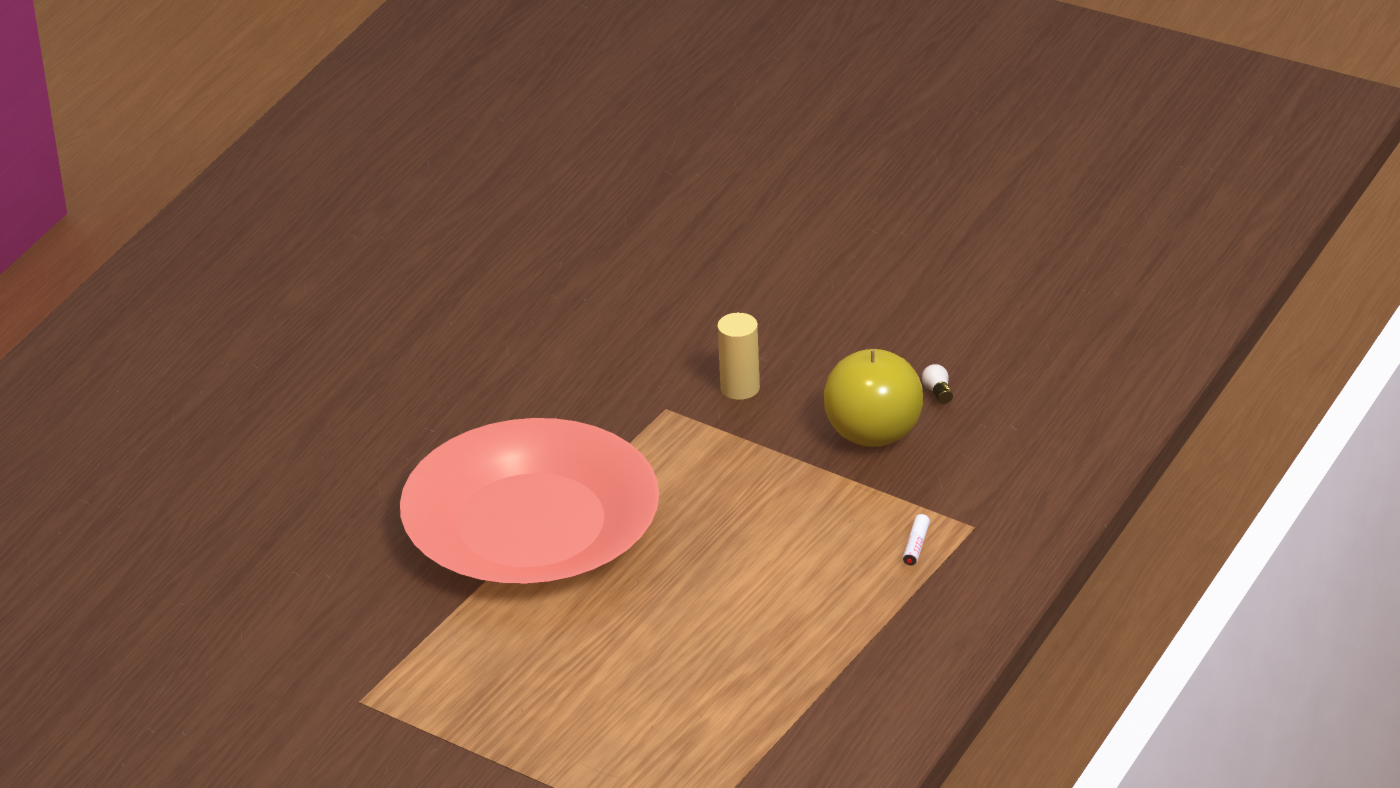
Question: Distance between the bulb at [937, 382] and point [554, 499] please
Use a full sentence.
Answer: The straight-line distance between the bulb at [937, 382] and point [554, 499] is 29 cm.

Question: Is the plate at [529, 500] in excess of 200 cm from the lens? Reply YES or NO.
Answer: YES.

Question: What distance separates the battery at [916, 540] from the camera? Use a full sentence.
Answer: The camera's distance to the battery at [916, 540] comes out to 292 cm.

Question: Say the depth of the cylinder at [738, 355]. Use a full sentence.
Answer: The camera's distance to the cylinder at [738, 355] comes out to 304 cm.

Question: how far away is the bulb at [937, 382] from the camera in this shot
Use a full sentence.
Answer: In this image, the depth of the bulb at [937, 382] is roughly 305 cm.

